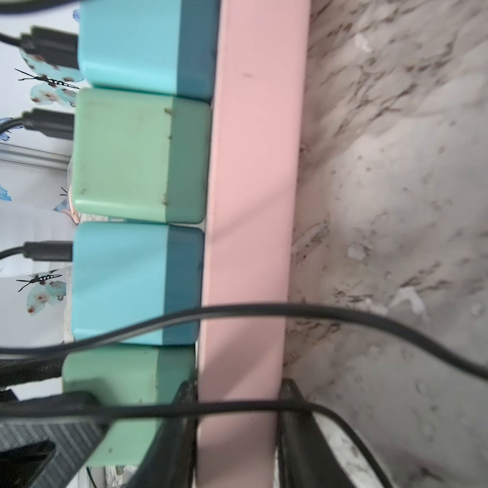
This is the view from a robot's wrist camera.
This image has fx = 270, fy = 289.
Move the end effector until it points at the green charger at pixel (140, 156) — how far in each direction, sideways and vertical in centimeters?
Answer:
left by 2.7 centimetres; up by 7.3 centimetres
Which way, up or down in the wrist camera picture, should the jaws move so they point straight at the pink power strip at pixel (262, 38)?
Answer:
up
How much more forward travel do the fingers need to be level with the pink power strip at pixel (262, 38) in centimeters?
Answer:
approximately 2.5 centimetres
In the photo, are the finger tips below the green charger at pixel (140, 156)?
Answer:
yes
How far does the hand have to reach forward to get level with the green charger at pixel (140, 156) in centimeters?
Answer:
approximately 2.0 centimetres
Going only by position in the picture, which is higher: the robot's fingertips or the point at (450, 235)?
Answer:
the point at (450, 235)
